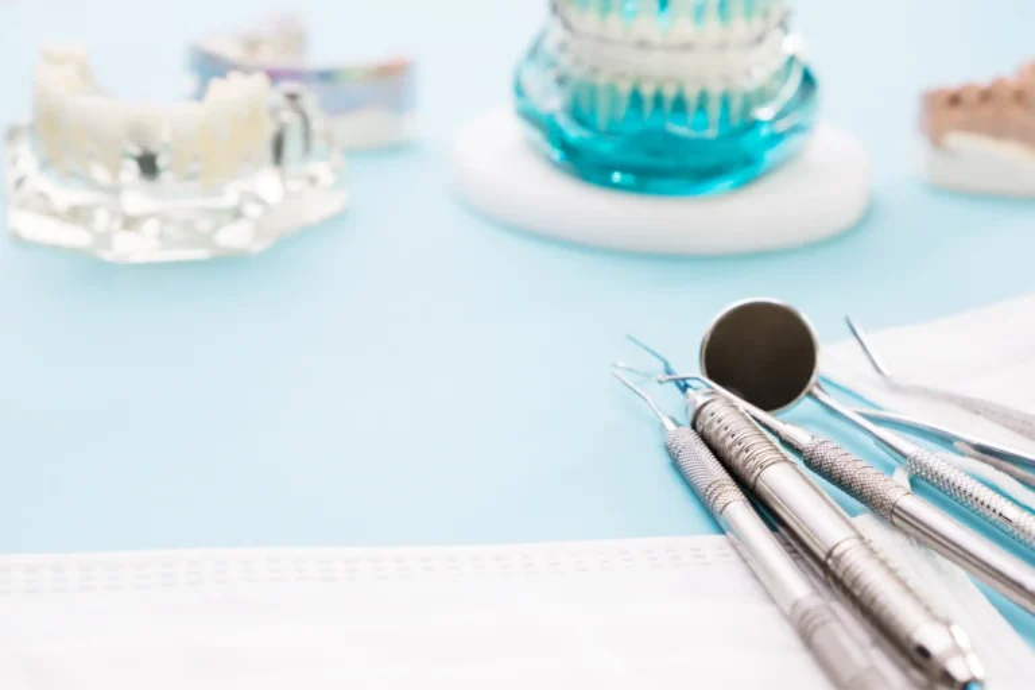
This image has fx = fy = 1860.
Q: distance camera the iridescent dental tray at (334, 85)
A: 18.7 inches
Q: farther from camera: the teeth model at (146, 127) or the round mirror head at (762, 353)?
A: the teeth model
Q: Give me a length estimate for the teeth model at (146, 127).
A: 2.1 inches
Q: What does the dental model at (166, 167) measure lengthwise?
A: 2.9 inches
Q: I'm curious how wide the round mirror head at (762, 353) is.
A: 0.9 inches
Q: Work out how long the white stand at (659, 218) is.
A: 3.8 inches
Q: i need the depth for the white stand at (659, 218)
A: 16.9 inches
